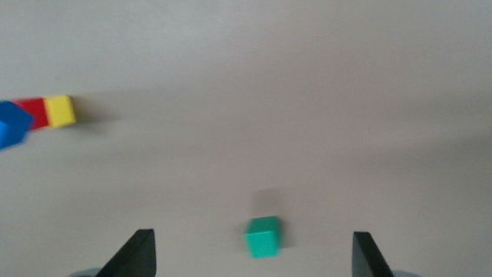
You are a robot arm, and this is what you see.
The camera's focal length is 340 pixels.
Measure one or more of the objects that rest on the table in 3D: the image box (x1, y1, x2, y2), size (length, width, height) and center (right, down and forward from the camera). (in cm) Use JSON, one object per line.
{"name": "teal cube", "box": [244, 216, 281, 259], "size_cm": [5.4, 4.9, 5.5], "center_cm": [3.4, 16.5, 58.3]}
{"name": "yellow cube", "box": [44, 96, 76, 129], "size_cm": [5.3, 1.4, 5.0], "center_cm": [-31.9, -4.8, 60.8]}

